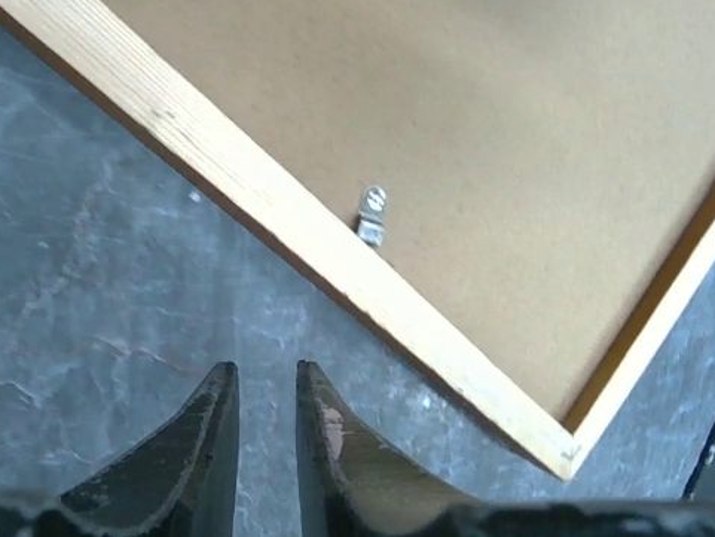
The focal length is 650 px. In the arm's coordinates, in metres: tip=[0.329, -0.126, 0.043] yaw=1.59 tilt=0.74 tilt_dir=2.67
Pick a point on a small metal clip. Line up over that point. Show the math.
Small metal clip: at (370, 231)
Where the gripper would land: (214, 334)
Gap right in the image ≈ 0.044 m
Gap up in the image ≈ 0.028 m
Image right, in the arm's axes = (cos(yaw), sin(yaw)) = (cos(1.59), sin(1.59)) = (-0.019, 1.000)
Image up, in the arm's axes = (-sin(yaw), cos(yaw)) = (-1.000, -0.019)
Move = gap right · image right + gap up · image up = 0.044 · (-0.019, 1.000) + 0.028 · (-1.000, -0.019) = (-0.029, 0.043) m
Goal = tip + move = (0.329, -0.126) + (-0.029, 0.043) = (0.300, -0.083) m
Distance to move = √((-0.029)² + 0.043²) = 0.052 m
Already lined up (within 0.02 m)? 0.052 ≥ 0.02, so no
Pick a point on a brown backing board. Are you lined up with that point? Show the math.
Brown backing board: at (409, 92)
Where the gripper would land: (214, 334)
Gap right in the image ≈ 0.056 m
Gap up in the image ≈ 0.066 m
Image right, in the arm's axes = (cos(yaw), sin(yaw)) = (cos(1.59), sin(1.59)) = (-0.019, 1.000)
Image up, in the arm's axes = (-sin(yaw), cos(yaw)) = (-1.000, -0.019)
Move = gap right · image right + gap up · image up = 0.056 · (-0.019, 1.000) + 0.066 · (-1.000, -0.019) = (-0.067, 0.055) m
Goal = tip + move = (0.329, -0.126) + (-0.067, 0.055) = (0.262, -0.071) m
Distance to move = √((-0.067)² + 0.055²) = 0.087 m
Lined up (within 0.02 m)? 0.087 ≥ 0.02, so no
